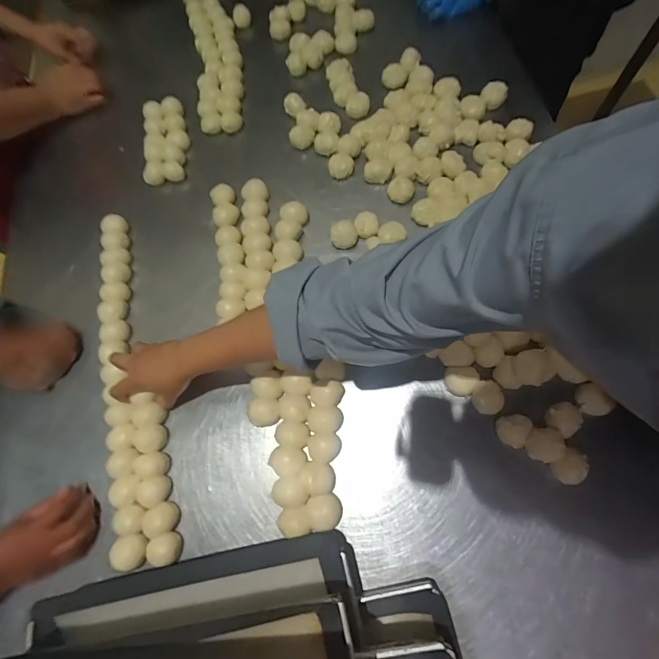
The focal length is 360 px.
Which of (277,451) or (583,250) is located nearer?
(583,250)

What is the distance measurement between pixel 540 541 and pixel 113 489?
0.553m

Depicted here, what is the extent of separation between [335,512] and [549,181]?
1.388ft

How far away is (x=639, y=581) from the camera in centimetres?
41.0

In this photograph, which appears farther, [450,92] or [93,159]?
[93,159]

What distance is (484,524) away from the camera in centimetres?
45.2

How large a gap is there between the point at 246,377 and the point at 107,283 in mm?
290

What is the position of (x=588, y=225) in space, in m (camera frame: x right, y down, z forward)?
(0.135, -0.054, 0.189)

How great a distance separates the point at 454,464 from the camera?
0.478 m

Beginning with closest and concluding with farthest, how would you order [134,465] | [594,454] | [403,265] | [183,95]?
[403,265]
[594,454]
[134,465]
[183,95]

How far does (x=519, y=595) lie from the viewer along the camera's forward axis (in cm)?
42.6

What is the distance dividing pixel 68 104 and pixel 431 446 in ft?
3.273

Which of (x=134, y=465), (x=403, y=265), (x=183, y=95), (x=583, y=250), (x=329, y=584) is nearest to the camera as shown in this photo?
(x=583, y=250)

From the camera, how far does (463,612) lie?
427 millimetres

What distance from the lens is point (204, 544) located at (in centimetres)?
48.3

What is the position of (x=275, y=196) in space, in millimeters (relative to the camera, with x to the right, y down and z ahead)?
(-96, -237, 650)

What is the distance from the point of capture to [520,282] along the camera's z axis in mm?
235

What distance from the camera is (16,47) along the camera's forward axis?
799mm

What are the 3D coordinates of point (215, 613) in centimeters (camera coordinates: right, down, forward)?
(-12.8, 31.9, 40.9)

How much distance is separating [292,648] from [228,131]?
0.786 m

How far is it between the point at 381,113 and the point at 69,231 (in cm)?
61.9

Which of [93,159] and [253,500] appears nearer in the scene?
[253,500]

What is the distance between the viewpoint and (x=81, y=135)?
70.8cm
